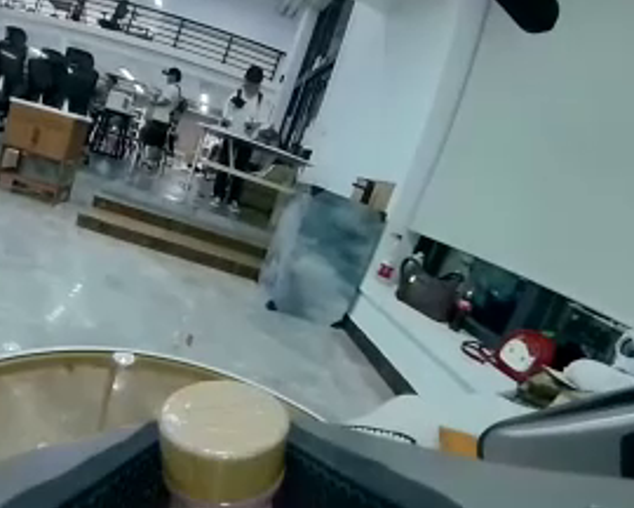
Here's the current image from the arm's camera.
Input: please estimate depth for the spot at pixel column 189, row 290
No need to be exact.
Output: 1.9 metres.
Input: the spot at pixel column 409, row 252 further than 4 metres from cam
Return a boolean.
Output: false
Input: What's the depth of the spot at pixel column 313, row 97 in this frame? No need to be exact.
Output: Depth: 4.3 metres.
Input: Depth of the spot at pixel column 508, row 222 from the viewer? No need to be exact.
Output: Estimated at 1.6 metres.
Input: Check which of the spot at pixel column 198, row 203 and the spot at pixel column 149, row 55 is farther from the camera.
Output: The spot at pixel column 149, row 55 is more distant.
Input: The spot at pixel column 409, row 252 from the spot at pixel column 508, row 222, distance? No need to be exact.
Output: 0.7 metres
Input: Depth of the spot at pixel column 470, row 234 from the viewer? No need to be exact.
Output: That's 1.8 metres.
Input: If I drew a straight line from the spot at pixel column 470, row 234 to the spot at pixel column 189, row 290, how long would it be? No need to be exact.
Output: Around 1.5 metres, point to point.
